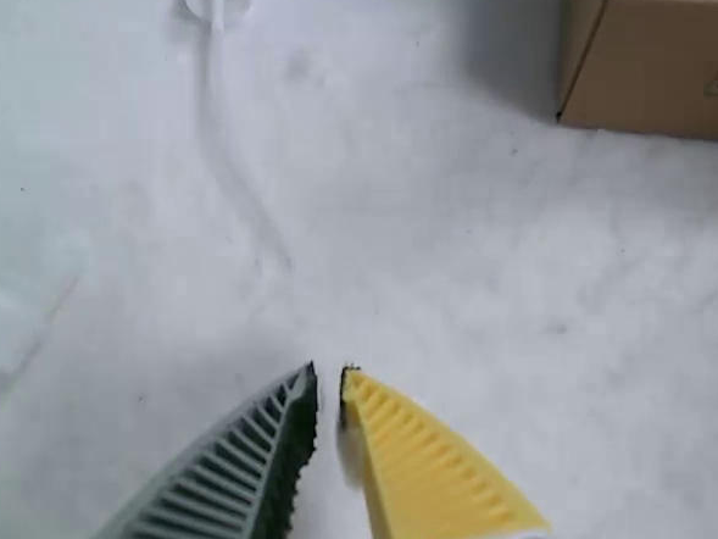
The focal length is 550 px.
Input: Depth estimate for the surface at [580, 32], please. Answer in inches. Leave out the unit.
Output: 7.3
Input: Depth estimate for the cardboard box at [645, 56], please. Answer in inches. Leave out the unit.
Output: 6.7
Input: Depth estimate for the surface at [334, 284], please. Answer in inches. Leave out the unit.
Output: 7.8
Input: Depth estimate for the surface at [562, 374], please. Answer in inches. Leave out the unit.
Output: 7.3
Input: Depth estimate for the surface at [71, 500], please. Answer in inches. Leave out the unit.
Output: 7.2
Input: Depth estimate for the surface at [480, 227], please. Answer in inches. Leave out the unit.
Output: 8.0
